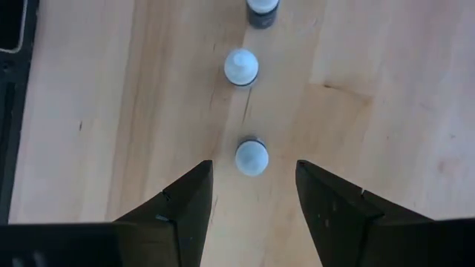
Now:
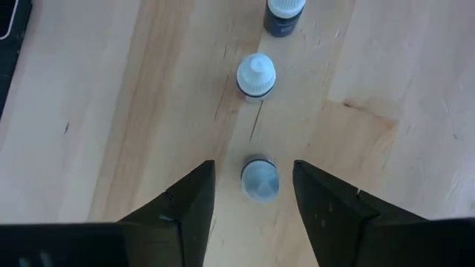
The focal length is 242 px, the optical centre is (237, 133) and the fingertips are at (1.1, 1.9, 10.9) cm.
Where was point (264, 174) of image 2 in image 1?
[254, 152]
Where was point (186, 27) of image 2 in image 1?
[177, 26]
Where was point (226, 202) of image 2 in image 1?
[223, 180]
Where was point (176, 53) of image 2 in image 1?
[170, 50]
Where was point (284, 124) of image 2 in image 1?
[272, 107]
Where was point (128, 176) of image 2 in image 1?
[138, 166]
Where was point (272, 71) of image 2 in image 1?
[255, 64]
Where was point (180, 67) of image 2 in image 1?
[175, 63]
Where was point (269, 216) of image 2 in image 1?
[262, 188]
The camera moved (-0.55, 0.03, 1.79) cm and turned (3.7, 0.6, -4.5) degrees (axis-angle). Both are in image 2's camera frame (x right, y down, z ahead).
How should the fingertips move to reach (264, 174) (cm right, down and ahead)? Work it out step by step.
Match in image 1: (254, 152)
Lens distortion: small
Corrected for the turn = (254, 152) rotated by (-3.7, -0.6, 4.5) degrees = (249, 169)
Parallax in x = 249 - 264 = -15 px
Pixels from centre = 249 - 237 = 12 px
Depth = (focal length * move right - pixels from centre * move ahead) / parallax = (242 * (-0.55) - 12 * 1.79) / (-15) = (-133.1 - 21.48) / (-15) = -154.58 / (-15) = 10.3 cm
Right of the camera = (x - centre x) * depth / focal length = (264 - 237) * 10.3 / 242 = 1.1 cm
Down from the camera = (y - centre y) * depth / focal length = (174 - 133) * 10.3 / 242 = 1.7 cm
From the fingertips = (right, down, depth) - fingertips = (1.1, 1.7, 10.3) - (1.1, 1.9, 10.9) = (0.0, -0.2, -0.6) cm
If I closed now, would that point be between the fingertips? yes
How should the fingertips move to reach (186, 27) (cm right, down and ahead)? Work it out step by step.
Match in image 1: (177, 26)
Lens distortion: small
Corrected for the turn = (177, 26) rotated by (-3.7, -0.6, 4.5) degrees = (184, 40)
Parallax in y = 40 - 27 = 13 px
Pixels from centre = 40 - 133 = -93 px
Depth = (focal length * move down - pixels from centre * move ahead) / parallax = (242 * 0.03 - (-93) * 1.79) / 13 = (7.26 - (-166.47)) / 13 = 173.73 / 13 = 13.4 cm
Right of the camera = (x - centre x) * depth / focal length = (186 - 237) * 13.4 / 242 = -2.8 cm
Down from the camera = (y - centre y) * depth / focal length = (27 - 133) * 13.4 / 242 = -5.9 cm
From the fingertips = (right, down, depth) - fingertips = (-2.8, -5.9, 13.4) - (1.1, 1.9, 10.9) = (-3.9, -7.8, 2.5) cm
If I closed now, would that point be between the fingertips? no
